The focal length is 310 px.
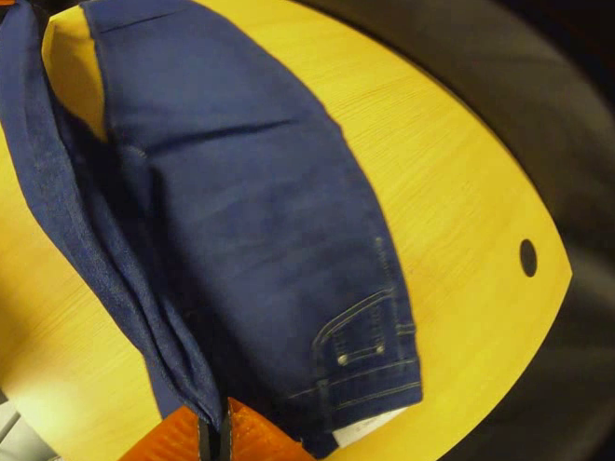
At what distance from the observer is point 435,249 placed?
1.007ft

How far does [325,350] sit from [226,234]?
142 mm

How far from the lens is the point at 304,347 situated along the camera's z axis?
0.778ft

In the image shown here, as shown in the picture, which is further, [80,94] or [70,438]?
[80,94]

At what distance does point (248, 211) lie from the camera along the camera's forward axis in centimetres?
24.4

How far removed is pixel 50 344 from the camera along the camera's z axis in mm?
179

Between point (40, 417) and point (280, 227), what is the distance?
33.4 cm

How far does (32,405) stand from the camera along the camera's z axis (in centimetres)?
15.1

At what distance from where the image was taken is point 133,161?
0.723 feet

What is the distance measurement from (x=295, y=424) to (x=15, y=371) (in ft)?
0.968

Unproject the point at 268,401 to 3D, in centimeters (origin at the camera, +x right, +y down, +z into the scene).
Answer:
(-2.4, 16.5, 21.6)

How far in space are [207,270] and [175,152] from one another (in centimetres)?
12.3

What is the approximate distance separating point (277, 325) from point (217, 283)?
0.208ft

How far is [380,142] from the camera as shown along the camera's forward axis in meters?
0.315

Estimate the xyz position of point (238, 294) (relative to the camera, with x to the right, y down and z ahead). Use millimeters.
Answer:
(-55, 58, 229)

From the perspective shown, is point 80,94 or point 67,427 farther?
point 80,94

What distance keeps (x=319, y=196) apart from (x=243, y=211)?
72 mm

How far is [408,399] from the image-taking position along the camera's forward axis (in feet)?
0.836

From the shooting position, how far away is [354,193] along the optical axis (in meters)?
0.286

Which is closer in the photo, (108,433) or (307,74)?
(108,433)

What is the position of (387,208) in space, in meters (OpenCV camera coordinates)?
(0.082, -0.027, 0.296)
